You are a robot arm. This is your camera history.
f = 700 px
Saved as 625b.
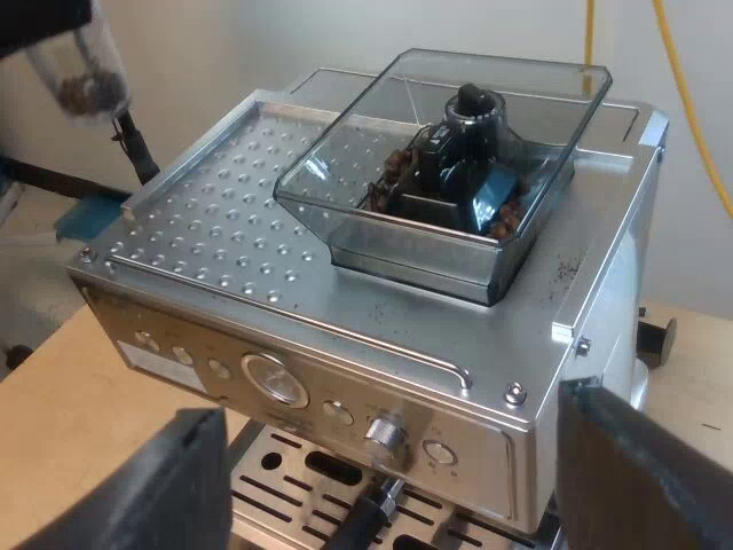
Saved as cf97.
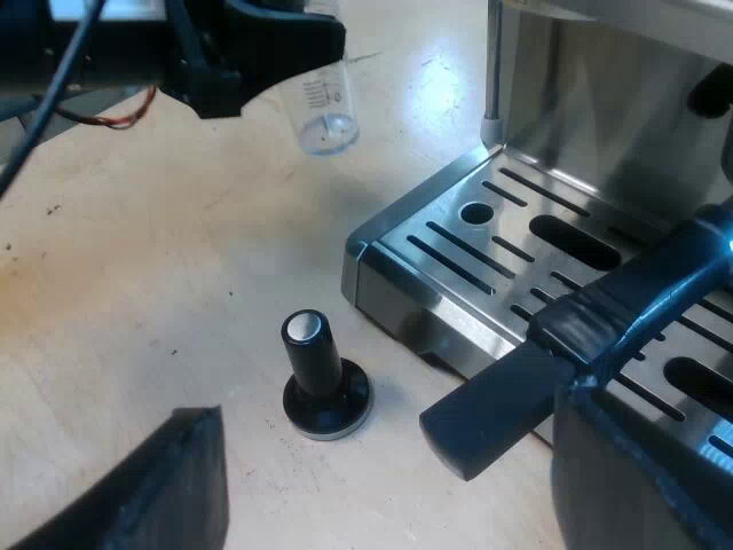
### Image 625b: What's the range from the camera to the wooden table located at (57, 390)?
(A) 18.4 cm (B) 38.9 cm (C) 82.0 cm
(C)

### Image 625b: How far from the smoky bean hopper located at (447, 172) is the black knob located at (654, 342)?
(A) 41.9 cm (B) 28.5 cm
(A)

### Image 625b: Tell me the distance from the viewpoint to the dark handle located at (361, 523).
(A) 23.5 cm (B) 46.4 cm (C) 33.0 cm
(B)

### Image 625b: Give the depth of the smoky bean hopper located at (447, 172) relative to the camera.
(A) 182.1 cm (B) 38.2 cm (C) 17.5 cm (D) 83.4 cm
(B)

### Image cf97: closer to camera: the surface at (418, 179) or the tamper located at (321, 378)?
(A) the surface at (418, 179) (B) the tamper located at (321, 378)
(B)

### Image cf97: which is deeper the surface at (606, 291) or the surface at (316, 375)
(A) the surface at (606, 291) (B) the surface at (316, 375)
(B)

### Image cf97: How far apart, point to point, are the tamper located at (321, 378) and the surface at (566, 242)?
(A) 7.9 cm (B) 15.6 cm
(B)

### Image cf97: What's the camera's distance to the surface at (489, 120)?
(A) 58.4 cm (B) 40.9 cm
(B)

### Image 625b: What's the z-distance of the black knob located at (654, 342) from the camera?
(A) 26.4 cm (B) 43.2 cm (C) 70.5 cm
(C)

